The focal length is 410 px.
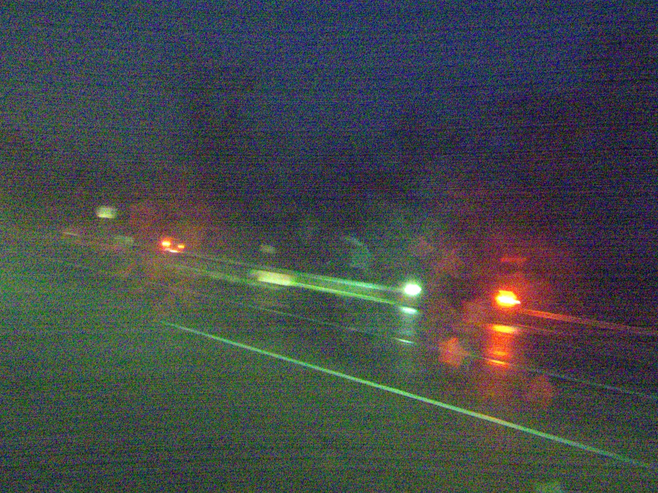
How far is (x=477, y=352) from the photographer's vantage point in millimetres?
8388

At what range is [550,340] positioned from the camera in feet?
40.7

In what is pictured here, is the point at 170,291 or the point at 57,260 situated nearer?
the point at 170,291

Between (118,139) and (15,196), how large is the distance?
1139 centimetres

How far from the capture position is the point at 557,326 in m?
22.7

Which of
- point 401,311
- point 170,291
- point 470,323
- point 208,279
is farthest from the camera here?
point 208,279

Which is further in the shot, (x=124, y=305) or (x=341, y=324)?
(x=341, y=324)

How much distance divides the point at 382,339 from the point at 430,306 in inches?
471

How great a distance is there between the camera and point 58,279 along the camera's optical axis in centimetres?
1112

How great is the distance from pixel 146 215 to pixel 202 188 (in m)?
26.4

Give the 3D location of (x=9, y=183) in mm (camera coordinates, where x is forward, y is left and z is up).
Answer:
(29683, 24388, 4598)

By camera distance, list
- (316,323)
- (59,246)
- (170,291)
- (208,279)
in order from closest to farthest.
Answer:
(316,323) → (170,291) → (208,279) → (59,246)

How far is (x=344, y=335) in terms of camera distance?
8.81 meters

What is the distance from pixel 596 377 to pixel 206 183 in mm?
51646

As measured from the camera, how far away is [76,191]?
25.3 metres

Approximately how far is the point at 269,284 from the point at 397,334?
286 inches

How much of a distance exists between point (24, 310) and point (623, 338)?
24.8 meters

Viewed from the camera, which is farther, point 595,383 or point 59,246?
point 59,246

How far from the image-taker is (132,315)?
7.45 meters

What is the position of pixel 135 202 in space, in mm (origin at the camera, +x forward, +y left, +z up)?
(27187, 13277, 2882)

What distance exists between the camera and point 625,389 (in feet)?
23.7

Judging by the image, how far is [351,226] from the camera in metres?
42.3

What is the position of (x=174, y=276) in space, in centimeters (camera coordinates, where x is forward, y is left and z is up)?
(1716, 667, -124)
